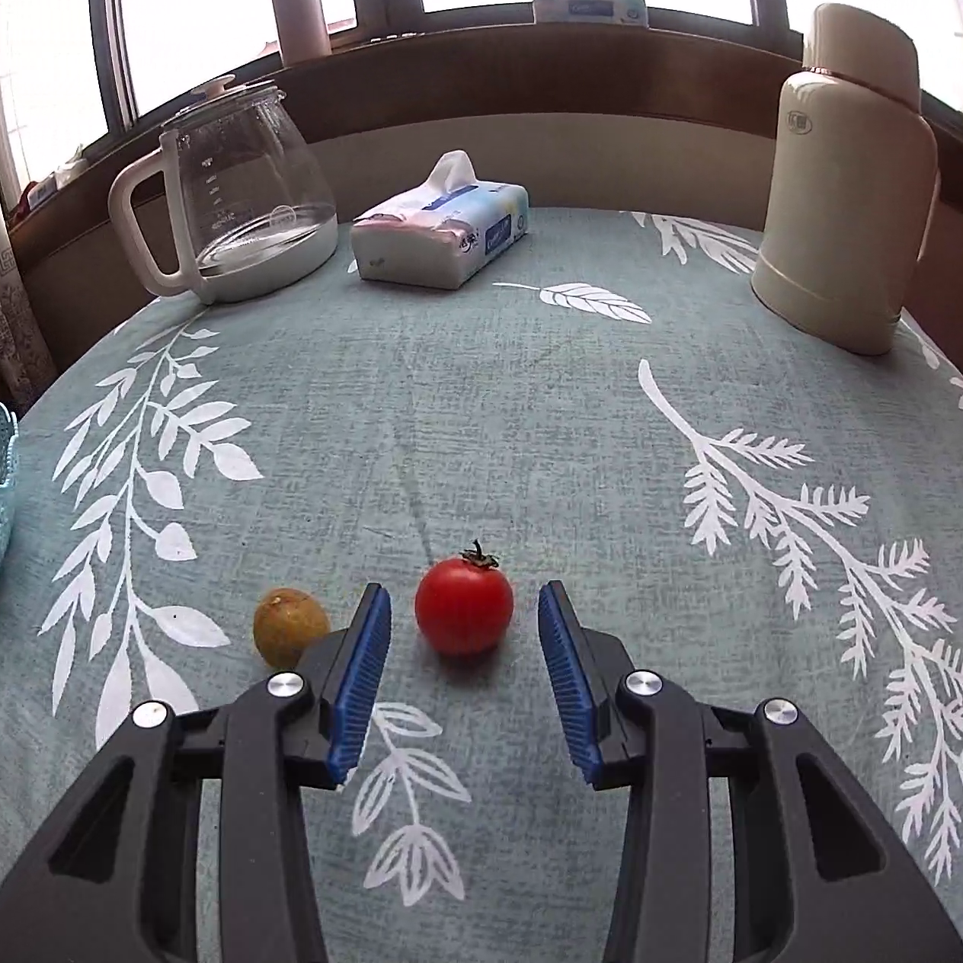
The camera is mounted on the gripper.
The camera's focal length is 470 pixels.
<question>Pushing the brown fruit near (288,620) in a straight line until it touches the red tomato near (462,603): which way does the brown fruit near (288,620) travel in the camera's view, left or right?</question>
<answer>Right</answer>
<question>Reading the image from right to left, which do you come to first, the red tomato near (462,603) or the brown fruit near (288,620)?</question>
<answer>The red tomato</answer>
